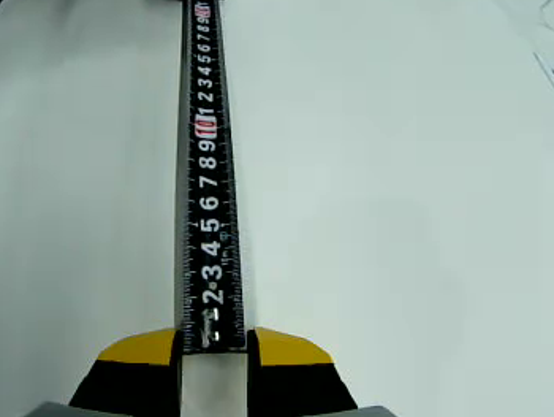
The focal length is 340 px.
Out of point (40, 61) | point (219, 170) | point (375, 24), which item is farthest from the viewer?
point (375, 24)

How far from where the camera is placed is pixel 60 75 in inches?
6.60

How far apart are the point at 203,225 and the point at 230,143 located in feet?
0.153

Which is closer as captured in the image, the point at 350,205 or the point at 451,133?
the point at 350,205

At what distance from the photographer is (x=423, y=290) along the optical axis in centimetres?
16.1

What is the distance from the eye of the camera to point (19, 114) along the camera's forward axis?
15.2cm

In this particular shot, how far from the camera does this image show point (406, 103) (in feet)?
0.672

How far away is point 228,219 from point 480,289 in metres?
0.151

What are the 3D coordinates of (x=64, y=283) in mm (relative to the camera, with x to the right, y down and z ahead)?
(-95, 38, 129)

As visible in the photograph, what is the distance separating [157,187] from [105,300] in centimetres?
6.0

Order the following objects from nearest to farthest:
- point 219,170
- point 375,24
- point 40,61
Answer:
point 219,170
point 40,61
point 375,24

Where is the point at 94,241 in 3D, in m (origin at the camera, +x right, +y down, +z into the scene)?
(-0.084, 0.018, 0.139)

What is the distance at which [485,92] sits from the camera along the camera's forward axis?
0.232 metres

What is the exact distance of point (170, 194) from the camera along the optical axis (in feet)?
0.507

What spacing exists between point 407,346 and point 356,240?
0.061m

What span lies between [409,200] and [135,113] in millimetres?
160

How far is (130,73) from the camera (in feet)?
0.577

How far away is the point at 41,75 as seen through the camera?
165 millimetres

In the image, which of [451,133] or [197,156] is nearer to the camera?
[197,156]

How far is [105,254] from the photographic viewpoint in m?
0.138

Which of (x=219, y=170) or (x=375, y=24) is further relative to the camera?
(x=375, y=24)

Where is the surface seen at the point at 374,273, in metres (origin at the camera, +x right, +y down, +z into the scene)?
(0.049, 0.033, 0.160)

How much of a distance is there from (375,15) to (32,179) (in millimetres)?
278
